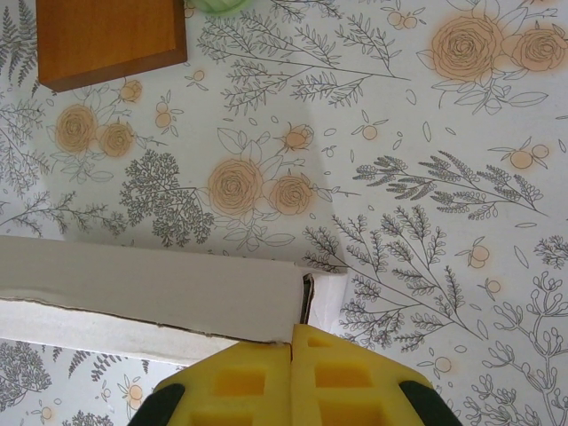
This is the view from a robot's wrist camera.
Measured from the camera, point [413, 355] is 20.8 centimeters away.
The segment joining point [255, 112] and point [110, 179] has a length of 12.5 centimeters.
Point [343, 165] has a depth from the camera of 22.6 centimeters.
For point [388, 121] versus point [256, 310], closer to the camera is point [256, 310].
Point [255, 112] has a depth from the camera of 24.3 centimeters.
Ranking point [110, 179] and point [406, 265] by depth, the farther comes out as point [110, 179].
